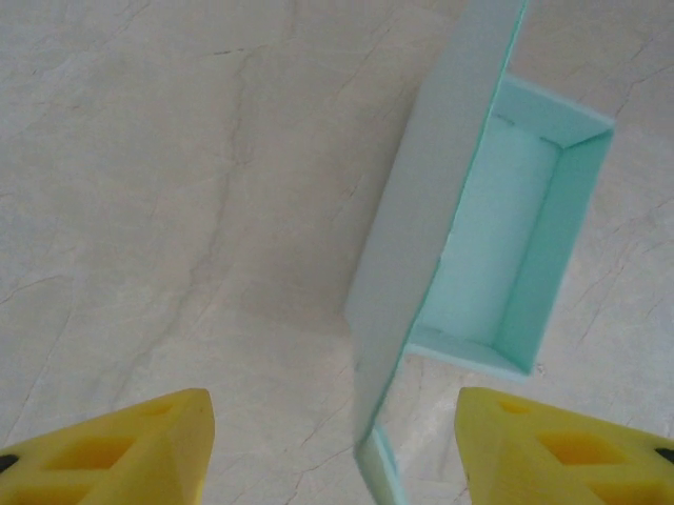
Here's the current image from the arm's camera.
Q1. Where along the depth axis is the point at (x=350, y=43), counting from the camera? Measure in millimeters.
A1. 258 mm

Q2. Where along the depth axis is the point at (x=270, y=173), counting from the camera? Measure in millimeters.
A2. 250 mm

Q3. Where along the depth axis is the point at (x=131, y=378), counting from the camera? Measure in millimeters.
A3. 237 mm

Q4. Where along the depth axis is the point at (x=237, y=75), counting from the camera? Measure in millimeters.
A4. 250 mm

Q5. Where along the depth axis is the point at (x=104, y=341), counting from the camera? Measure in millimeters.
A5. 236 mm

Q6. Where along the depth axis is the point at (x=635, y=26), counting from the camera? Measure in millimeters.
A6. 282 mm

